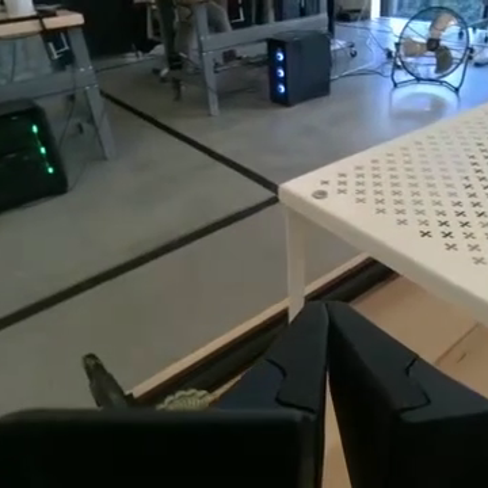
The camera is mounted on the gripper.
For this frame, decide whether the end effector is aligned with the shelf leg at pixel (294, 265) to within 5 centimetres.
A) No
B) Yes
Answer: A
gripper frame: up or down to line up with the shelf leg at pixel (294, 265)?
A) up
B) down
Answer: B
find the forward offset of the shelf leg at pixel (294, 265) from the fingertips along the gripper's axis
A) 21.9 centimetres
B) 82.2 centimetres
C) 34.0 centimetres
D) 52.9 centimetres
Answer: A
